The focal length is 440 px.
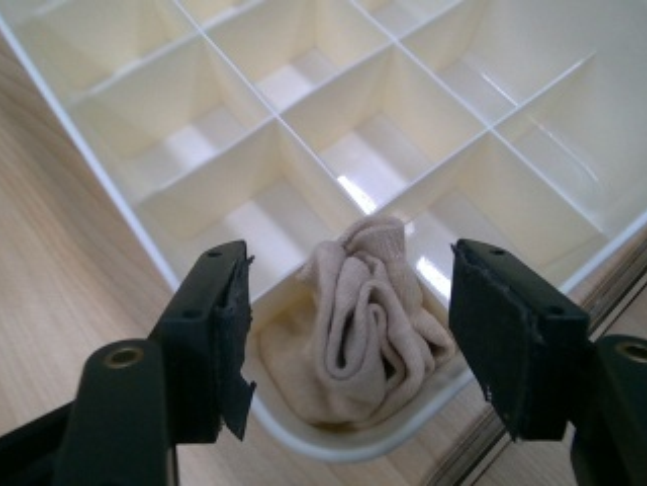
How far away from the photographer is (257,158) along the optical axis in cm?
19.6

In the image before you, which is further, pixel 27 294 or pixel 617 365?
pixel 27 294

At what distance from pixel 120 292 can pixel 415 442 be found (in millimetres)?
146

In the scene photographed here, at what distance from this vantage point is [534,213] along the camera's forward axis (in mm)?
190

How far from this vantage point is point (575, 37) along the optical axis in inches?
7.68

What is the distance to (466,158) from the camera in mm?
195

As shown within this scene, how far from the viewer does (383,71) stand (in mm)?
208

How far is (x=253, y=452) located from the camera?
178 millimetres

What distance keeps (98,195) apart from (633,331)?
260 mm

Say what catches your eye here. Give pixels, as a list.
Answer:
- beige sock (360, 325)

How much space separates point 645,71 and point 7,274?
29.6cm

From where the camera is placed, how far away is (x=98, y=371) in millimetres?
61

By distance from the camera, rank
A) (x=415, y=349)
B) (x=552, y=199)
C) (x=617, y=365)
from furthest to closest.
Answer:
1. (x=552, y=199)
2. (x=415, y=349)
3. (x=617, y=365)

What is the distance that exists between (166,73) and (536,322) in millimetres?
192

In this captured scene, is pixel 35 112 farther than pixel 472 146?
Yes

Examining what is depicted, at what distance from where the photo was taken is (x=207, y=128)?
232 mm

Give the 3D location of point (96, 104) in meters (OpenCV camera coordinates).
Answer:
(-0.099, -0.061, 0.188)

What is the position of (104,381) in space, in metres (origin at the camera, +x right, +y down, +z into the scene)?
(-0.030, 0.019, 0.060)
